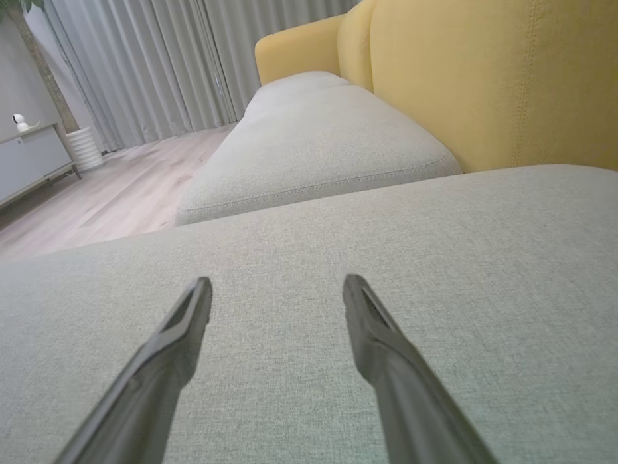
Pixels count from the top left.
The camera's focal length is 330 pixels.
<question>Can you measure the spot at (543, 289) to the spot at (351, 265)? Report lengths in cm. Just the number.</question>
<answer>13.0</answer>
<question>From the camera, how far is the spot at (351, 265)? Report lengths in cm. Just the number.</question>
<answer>27.7</answer>
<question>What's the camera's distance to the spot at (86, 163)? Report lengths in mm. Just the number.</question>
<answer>2876</answer>
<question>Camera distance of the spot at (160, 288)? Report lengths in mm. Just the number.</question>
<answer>289</answer>
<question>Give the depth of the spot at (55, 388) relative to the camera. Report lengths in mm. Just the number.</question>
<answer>205</answer>
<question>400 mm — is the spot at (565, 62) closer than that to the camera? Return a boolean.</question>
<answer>false</answer>
